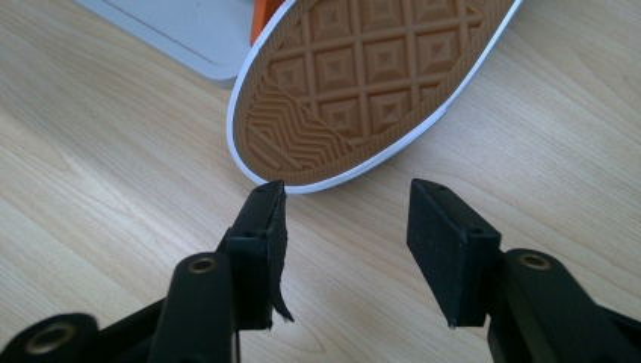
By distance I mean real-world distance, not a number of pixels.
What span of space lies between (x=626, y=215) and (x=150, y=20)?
31.0 centimetres

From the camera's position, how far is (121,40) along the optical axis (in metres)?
0.221

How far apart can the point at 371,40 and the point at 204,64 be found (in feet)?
0.350

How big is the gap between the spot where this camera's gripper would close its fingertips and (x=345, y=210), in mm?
86

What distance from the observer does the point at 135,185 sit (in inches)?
8.15

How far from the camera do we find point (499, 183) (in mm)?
193

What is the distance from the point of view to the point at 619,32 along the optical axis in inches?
7.91

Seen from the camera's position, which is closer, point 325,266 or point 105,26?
point 325,266

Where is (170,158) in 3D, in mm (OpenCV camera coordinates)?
(-95, -15, 208)

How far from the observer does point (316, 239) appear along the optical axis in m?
0.196

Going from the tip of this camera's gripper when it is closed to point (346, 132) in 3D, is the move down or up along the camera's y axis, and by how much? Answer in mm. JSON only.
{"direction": "up", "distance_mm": 30}

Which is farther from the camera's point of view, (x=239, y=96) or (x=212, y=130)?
(x=212, y=130)

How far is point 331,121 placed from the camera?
159mm

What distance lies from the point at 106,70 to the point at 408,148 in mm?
206

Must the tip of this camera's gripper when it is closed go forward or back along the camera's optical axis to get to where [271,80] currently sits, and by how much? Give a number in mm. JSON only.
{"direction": "forward", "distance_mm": 51}

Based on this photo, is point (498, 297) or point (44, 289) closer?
point (498, 297)

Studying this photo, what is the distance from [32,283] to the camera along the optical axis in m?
0.203

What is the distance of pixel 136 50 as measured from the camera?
0.220 m

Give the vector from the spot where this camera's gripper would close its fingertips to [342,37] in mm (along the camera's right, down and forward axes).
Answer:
(2, -74, 42)

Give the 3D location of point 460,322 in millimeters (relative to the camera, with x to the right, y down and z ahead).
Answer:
(33, 33, 76)

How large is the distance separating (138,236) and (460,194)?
0.197 metres

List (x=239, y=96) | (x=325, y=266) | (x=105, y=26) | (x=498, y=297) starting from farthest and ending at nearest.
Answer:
(x=105, y=26)
(x=325, y=266)
(x=239, y=96)
(x=498, y=297)

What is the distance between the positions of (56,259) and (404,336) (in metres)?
0.217

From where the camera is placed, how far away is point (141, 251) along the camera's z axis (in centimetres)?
20.1

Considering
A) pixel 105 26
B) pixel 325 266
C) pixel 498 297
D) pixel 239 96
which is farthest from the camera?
pixel 105 26

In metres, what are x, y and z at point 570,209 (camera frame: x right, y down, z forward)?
(0.145, 0.016, 0.189)

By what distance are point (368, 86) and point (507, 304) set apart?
0.372 feet
